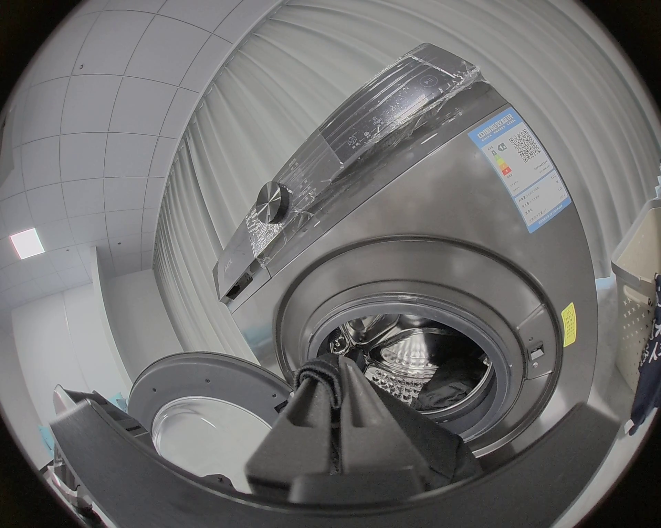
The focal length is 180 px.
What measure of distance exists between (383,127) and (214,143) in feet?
5.265

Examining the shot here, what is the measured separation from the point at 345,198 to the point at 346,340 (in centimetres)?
53.3

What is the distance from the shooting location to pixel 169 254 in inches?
76.99

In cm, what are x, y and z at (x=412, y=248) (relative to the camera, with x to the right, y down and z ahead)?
(8.4, -1.6, 17.5)

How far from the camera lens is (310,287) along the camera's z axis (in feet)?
0.842

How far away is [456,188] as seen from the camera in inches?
5.38

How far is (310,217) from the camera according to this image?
0.215m

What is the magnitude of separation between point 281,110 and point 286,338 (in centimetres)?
111.0

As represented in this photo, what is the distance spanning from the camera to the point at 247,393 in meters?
0.266

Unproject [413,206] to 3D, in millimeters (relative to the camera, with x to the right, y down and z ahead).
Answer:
(79, -55, 160)

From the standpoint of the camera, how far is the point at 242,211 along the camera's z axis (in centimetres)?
101.2

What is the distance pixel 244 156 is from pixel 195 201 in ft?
2.642

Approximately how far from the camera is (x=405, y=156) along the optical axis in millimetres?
151

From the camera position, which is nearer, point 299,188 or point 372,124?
point 372,124

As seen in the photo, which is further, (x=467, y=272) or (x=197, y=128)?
(x=197, y=128)

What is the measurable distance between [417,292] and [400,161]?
13.8 centimetres

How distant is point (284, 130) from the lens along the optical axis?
2.611 feet

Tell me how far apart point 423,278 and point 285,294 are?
0.196 m

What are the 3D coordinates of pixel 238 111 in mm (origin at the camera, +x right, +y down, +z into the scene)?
(-671, -1094, 951)

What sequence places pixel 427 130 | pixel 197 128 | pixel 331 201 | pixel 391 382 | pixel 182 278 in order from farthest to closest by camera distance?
pixel 182 278 → pixel 197 128 → pixel 391 382 → pixel 331 201 → pixel 427 130

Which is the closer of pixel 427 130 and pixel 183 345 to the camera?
pixel 427 130

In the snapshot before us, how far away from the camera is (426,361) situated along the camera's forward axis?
47.4cm

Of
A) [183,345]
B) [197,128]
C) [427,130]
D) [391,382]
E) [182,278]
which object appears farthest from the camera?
[183,345]
